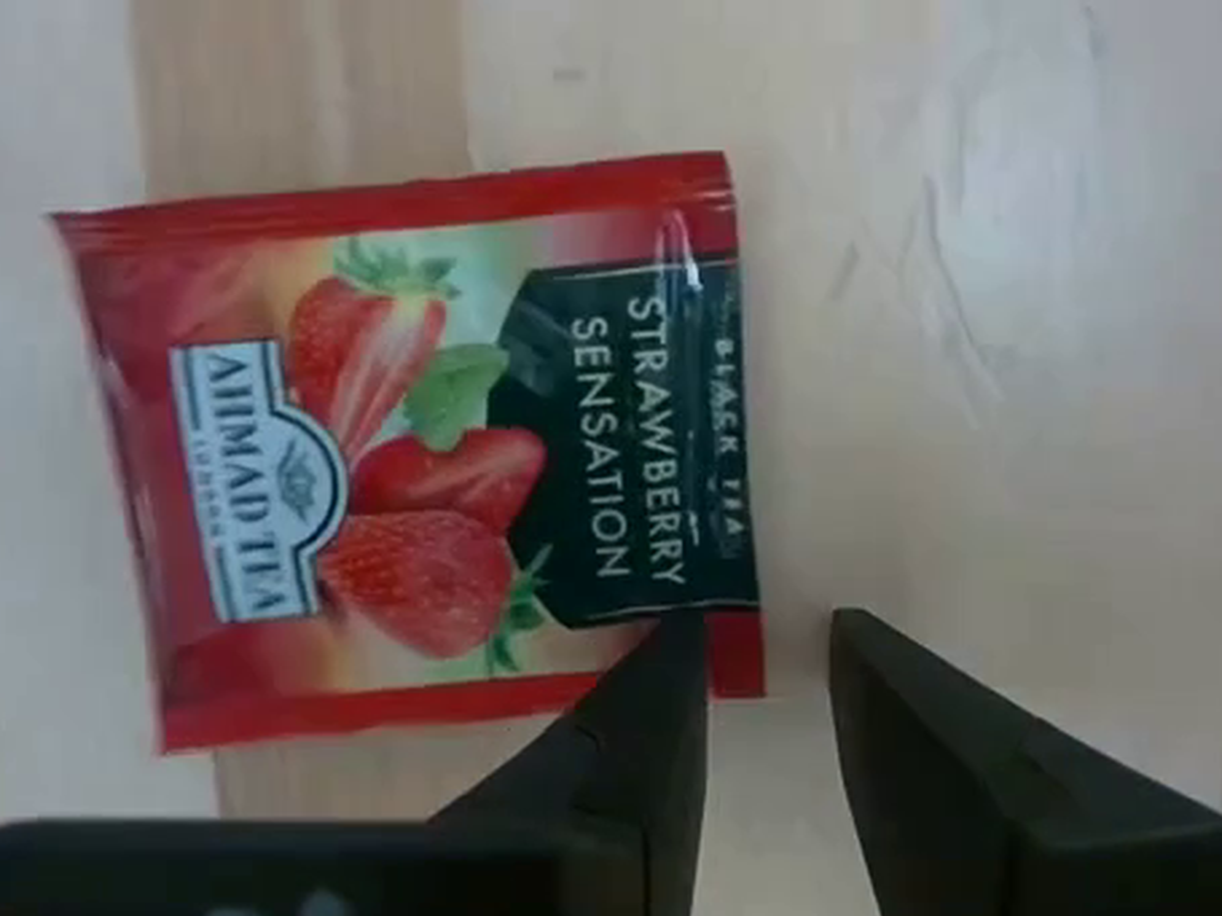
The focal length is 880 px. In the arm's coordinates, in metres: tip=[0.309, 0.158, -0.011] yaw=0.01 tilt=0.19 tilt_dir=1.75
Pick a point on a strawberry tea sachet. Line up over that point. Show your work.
Strawberry tea sachet: at (428, 441)
Spot straight below the gripper: (770, 637)
Error right in the picture: about -0.041 m
Error up in the picture: about 0.025 m
Picture right, in the arm's axes = (cos(yaw), sin(yaw)) = (cos(0.01), sin(0.01)) = (1.000, 0.010)
Picture up, in the arm's axes = (-sin(yaw), cos(yaw)) = (-0.010, 1.000)
Move = error right * picture right + error up * picture up = -0.041 * (1.000, 0.010) + 0.025 * (-0.010, 1.000) = (-0.041, 0.025) m
New position = tip + move = (0.309, 0.158) + (-0.041, 0.025) = (0.268, 0.183) m
Length of the move = sqrt((-0.041)^2 + 0.025^2) = 0.048 m
Lined up before the move (within 0.02 m)? 0.048 >= 0.02, so no
